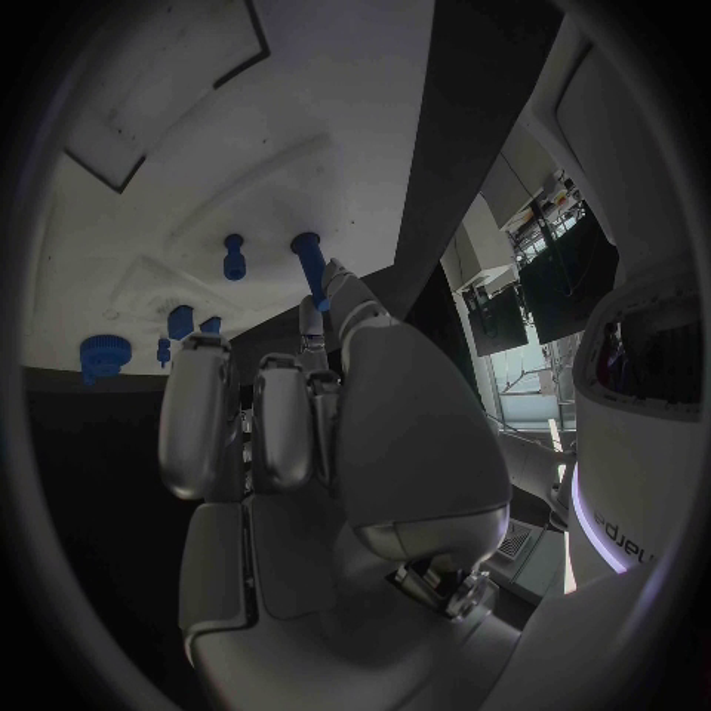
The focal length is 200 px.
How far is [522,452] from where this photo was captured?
33.0 centimetres

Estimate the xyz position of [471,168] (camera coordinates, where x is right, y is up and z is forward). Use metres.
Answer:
(0.097, 0.121, 0.117)

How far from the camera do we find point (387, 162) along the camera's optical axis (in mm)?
99

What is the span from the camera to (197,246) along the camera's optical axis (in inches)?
3.61

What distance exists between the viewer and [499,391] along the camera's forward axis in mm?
2953

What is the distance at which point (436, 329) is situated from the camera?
52.57 inches

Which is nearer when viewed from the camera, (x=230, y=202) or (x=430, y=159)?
(x=230, y=202)

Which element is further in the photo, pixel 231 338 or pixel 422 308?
pixel 422 308

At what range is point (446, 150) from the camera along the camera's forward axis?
0.325 ft

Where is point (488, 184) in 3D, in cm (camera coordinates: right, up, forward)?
(68.8, 68.7, 72.4)

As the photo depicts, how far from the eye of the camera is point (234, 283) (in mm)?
141

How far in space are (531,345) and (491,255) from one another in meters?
1.79

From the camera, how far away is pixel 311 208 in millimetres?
109

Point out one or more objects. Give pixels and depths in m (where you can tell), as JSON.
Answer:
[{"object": "board", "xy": [178, 165]}, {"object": "blue peg", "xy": [307, 262], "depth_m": 0.124}]

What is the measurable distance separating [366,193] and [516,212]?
0.99 metres

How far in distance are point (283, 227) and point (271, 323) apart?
0.17m

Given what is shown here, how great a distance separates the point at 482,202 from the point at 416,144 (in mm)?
1660

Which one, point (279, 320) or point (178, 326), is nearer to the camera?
point (178, 326)
